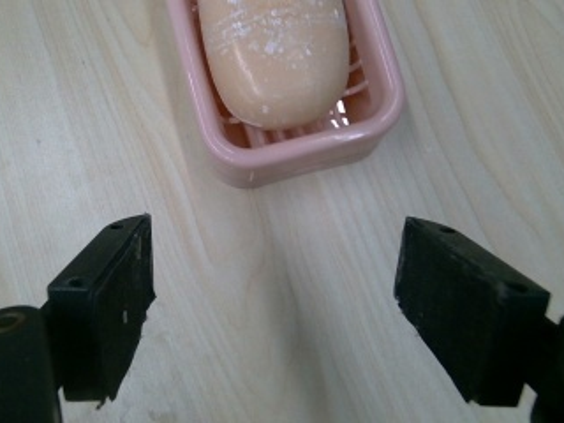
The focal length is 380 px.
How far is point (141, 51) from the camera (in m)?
0.19
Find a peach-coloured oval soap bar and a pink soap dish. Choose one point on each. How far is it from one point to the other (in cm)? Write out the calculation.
Peach-coloured oval soap bar: at (275, 39), depth ≈ 14.5 cm
Pink soap dish: at (259, 155), depth ≈ 15.0 cm
Offset across the image ≈ 4.4 cm
Depth offset = 15.0 − 14.5 = 0.5 cm
Total distance = √(offset across the image² + depth offset²) = √(4.4² + 0.5²) = 4.4 cm
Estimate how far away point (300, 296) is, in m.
0.17
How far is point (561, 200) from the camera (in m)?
0.18
